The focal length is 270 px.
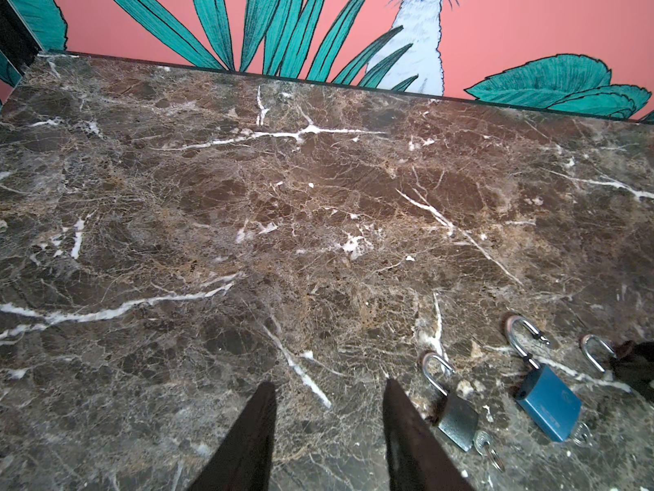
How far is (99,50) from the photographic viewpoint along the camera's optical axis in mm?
382

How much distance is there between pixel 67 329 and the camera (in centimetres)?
22.8

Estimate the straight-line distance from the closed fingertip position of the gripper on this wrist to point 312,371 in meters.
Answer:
0.16

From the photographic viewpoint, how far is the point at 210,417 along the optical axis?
0.22m

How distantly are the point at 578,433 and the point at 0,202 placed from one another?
1.883 feet

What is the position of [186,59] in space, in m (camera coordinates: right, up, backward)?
(-0.208, 0.258, -0.398)

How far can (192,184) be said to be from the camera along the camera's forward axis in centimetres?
30.0

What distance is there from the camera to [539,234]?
0.34 meters

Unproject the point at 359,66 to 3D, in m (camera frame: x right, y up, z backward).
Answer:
(0.050, 0.259, -0.418)

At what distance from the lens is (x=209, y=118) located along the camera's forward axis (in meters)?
0.34

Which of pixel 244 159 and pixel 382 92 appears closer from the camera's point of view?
pixel 244 159

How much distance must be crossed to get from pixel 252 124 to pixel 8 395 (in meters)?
0.32

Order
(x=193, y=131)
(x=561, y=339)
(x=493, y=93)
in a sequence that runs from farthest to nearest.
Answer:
(x=493, y=93) → (x=193, y=131) → (x=561, y=339)

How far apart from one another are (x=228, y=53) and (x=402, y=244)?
35.8 cm

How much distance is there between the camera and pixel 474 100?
471 millimetres

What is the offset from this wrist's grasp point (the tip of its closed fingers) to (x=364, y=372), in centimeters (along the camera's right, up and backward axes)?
(3.5, -5.7, -15.2)

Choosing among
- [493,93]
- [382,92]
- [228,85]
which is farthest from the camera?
[493,93]

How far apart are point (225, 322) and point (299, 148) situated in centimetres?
21.0

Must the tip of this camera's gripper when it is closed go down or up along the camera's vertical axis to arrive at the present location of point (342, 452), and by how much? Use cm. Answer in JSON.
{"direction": "down", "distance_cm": 10.4}

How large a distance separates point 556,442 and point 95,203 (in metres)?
0.48

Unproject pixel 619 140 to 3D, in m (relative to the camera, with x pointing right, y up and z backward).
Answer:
(0.473, 0.158, -0.444)

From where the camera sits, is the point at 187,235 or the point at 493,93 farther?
the point at 493,93

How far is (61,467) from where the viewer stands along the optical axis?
0.19 metres

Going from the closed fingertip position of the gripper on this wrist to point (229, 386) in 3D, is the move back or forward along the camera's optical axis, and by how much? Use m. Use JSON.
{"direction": "forward", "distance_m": 0.133}

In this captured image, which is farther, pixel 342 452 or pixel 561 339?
pixel 561 339

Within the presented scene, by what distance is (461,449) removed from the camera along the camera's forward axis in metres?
0.23

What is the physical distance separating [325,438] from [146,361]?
0.514ft
